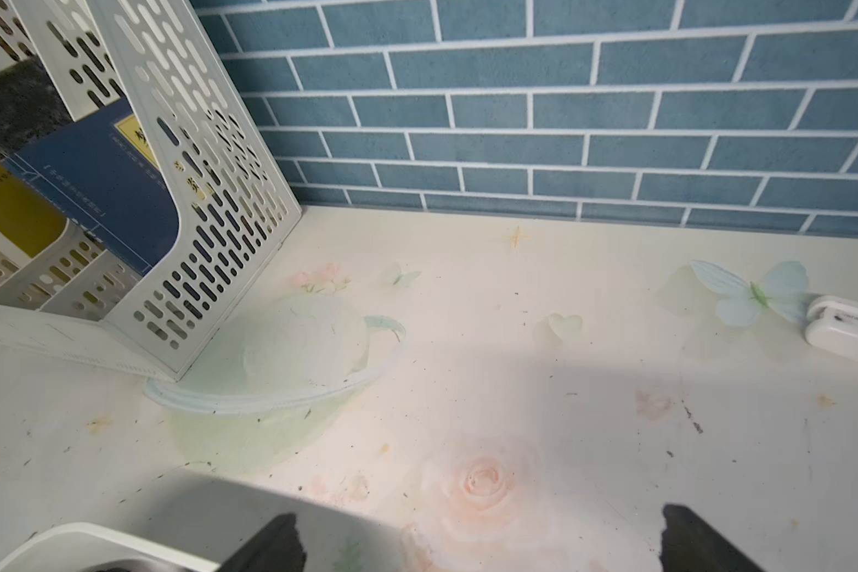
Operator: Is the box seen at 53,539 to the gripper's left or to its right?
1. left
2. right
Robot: 1
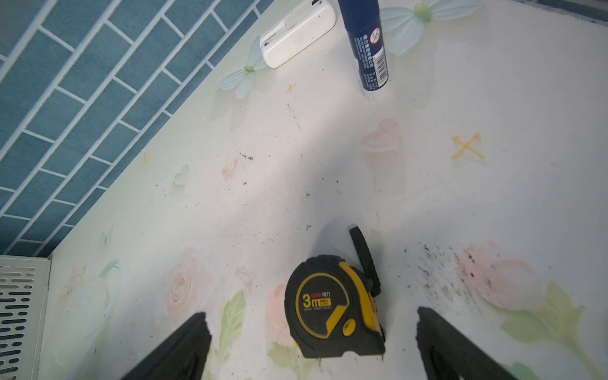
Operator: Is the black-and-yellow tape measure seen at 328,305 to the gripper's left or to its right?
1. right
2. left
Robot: 1
